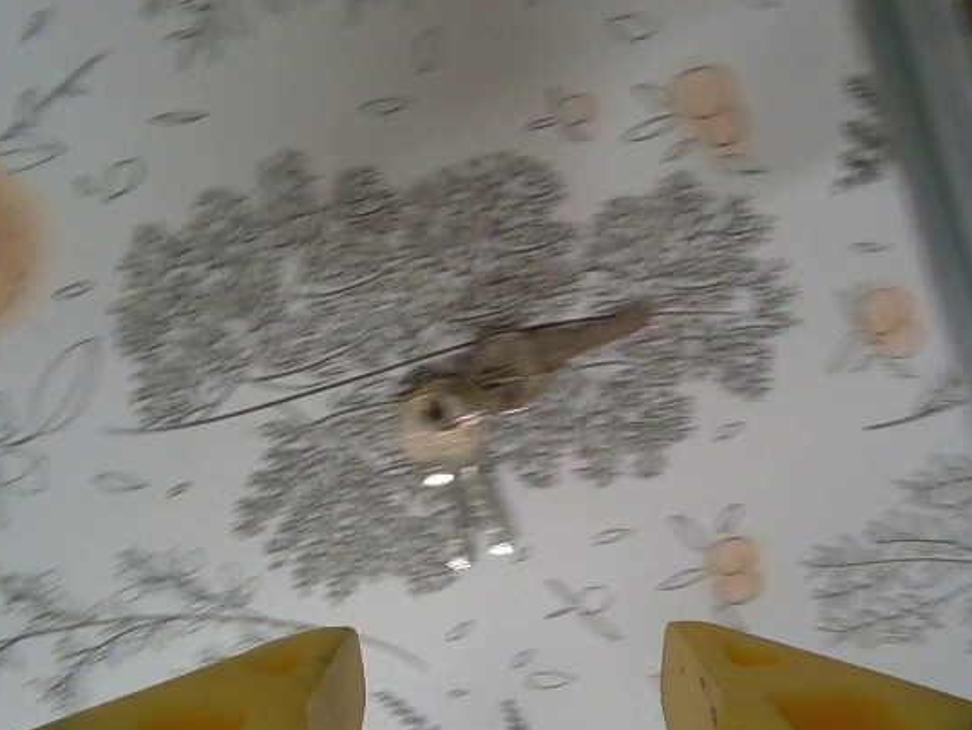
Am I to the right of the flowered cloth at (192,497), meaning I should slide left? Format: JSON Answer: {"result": true}
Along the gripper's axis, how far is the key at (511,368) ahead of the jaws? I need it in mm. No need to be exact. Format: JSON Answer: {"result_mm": 59}
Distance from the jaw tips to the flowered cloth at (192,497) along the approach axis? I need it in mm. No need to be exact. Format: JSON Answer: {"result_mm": 48}
